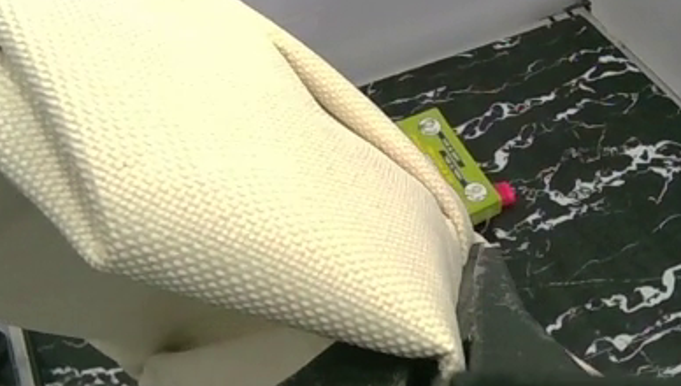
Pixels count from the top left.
I'm wondering how far the spot at x=623, y=130 is from the spot at x=148, y=76. (in centimetres)
Answer: 80.5
How far away from the viewer does the spot at x=488, y=155 sit (centimetres)?
Answer: 81.6
If you stretched a string from the spot at x=369, y=376 straight to the spot at x=97, y=95, how long would it be (centimetres)?
Answer: 4.4
Roughly how much farther back than the spot at x=148, y=76 is the spot at x=478, y=281 (centimetres)?
Answer: 2.2
What distance is the spot at x=97, y=95 from the camera at (centimetres)?
Answer: 9.2
